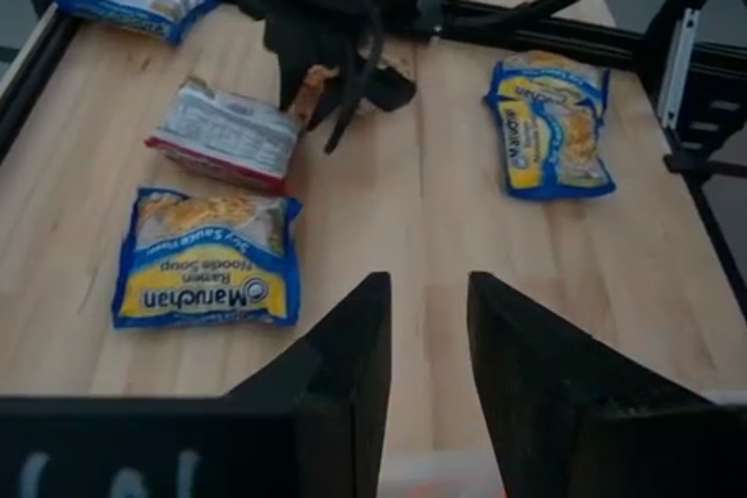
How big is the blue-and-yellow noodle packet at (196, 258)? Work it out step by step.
Real size ≈ 13.4 cm
Endpoints: (120, 258), (295, 258)
Size in the image = 295 - 120 = 175 px
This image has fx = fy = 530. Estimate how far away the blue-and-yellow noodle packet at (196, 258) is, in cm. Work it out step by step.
Distance = focal length × real size / size in the image = 530 × 13.4 / 175 = 40.6 cm
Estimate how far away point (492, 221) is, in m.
0.544
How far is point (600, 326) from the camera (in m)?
0.497
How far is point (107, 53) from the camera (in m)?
0.572
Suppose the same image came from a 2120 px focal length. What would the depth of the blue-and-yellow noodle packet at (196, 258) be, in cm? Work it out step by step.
Distance = focal length × real size / size in the image = 2120 × 13.4 / 175 = 162.3 cm
